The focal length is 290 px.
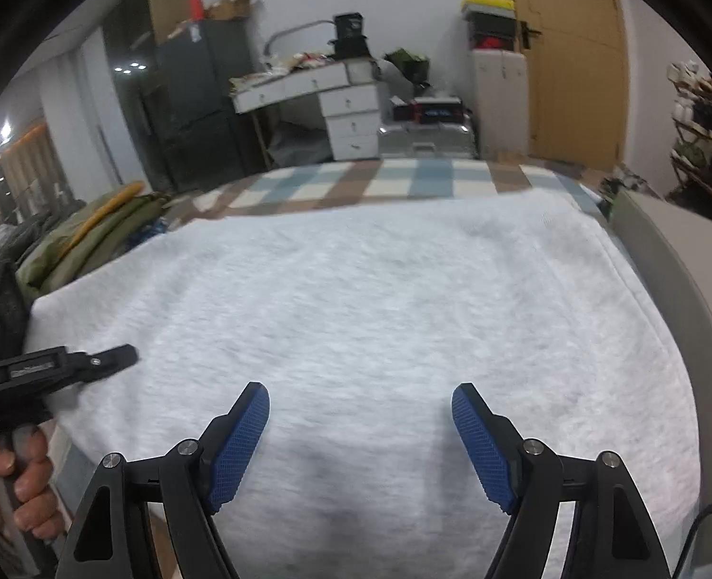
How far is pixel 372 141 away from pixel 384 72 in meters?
0.526

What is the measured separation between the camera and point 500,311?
6.74 inches

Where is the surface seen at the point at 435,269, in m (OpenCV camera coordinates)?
(0.057, -0.015, 0.205)

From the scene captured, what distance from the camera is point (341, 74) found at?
126.1cm

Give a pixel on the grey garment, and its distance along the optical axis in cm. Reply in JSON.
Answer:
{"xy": [378, 311], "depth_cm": 18.6}

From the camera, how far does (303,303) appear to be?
7.80 inches

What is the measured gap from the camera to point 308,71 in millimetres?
1269

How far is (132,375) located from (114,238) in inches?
9.58

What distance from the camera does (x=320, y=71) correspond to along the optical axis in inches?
49.62

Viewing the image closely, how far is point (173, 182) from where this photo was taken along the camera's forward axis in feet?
6.761

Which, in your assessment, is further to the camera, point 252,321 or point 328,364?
point 252,321

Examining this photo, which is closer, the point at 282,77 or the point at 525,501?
the point at 525,501

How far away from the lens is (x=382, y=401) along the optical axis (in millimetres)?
141

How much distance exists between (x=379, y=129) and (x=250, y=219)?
4.066 ft

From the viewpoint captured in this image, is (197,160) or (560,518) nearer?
(560,518)

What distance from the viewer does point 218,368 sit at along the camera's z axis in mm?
169

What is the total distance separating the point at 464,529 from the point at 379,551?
1.49 inches

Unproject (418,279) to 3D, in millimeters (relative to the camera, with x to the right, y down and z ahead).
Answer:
(44, -7, 201)
